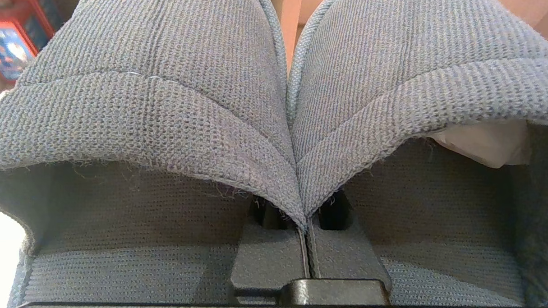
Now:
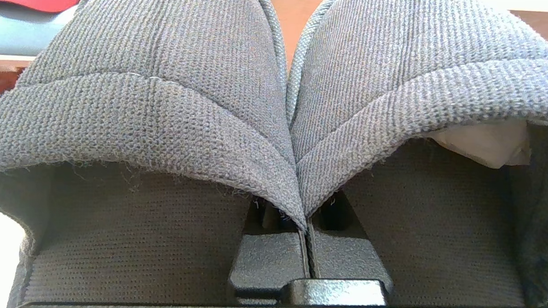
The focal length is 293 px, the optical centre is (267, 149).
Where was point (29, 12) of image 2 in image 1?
out of view
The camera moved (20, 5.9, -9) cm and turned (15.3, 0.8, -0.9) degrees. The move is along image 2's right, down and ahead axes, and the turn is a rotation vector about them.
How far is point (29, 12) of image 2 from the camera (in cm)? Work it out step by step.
Match in image 1: out of view, so can't triangulate
Depth ≈ 65.7 cm
